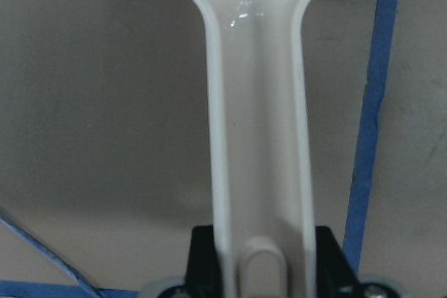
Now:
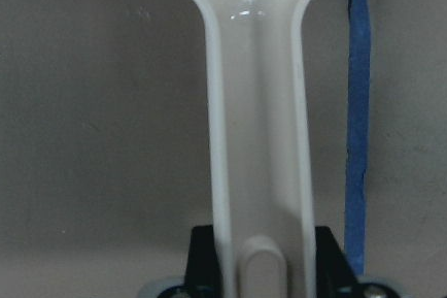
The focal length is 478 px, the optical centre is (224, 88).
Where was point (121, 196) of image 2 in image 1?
[146, 97]
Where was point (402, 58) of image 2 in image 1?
out of view
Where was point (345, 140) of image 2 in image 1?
[366, 67]
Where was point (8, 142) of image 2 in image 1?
[44, 34]
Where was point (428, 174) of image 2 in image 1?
[442, 109]
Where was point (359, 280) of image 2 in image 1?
on the gripper
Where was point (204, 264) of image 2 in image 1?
on the gripper
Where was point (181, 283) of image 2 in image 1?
on the gripper
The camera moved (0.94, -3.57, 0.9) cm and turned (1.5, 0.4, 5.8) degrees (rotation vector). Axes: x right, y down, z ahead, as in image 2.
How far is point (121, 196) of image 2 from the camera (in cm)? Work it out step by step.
Match in image 1: (146, 97)
Lens distortion: small
With the camera's turn undone = (146, 97) rotated by (-1.5, -0.4, -5.8) degrees = (144, 118)
Shift in y = 118 − 196 = -78 px
Pixels from centre = 118 − 88 = 30 px
Depth = (focal length × move down − pixels from centre × move ahead) / shift = (478 × (-3.57) − 30 × 0.9) / (-78) = (-1706.46 − 27) / (-78) = -1733.46 / (-78) = 22.2 cm
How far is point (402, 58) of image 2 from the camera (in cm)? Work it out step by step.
Match in image 1: out of view, so can't triangulate
Depth by eye ≈ 22.4 cm
